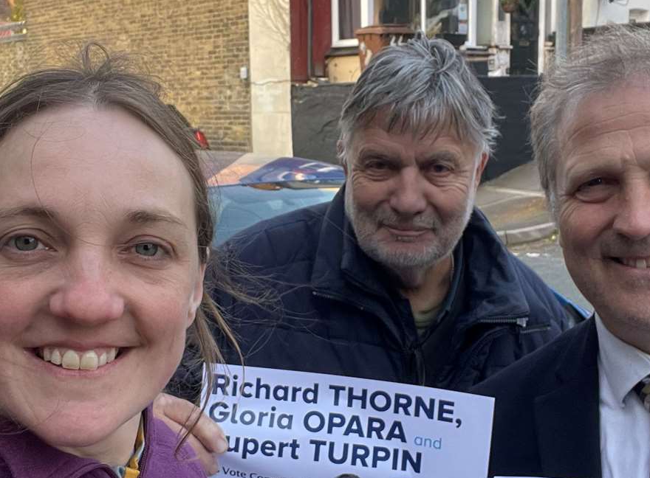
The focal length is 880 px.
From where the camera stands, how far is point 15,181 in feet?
4.32

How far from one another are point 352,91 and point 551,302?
91cm

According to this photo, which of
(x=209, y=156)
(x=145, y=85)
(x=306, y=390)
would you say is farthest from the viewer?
(x=306, y=390)

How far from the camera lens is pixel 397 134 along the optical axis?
2529mm

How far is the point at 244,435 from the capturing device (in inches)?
96.3

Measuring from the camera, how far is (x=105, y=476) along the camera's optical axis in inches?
52.6

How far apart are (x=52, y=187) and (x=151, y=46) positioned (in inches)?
710

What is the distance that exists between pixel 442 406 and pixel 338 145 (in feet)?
3.24

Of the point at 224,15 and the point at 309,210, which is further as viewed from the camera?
the point at 224,15

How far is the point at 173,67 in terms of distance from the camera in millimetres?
18201

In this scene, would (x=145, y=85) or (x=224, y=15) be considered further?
(x=224, y=15)

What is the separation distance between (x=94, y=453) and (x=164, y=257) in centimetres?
34

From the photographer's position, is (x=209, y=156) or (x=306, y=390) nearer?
(x=209, y=156)

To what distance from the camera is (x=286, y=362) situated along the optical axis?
2476 millimetres

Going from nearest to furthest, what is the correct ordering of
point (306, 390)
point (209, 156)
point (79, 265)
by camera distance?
point (79, 265) < point (209, 156) < point (306, 390)

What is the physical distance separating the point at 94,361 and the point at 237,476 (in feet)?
3.93

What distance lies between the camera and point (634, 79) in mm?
1809

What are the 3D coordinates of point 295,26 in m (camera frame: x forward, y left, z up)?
(16.72, 0.55, 3.96)

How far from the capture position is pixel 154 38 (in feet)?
61.0

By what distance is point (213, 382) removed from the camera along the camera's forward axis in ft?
6.53

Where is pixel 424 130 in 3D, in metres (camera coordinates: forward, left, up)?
(2.52, -0.28, 0.31)

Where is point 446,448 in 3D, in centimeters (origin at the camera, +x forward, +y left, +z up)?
(222, -31, -54)

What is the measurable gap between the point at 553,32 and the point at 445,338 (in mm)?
18867
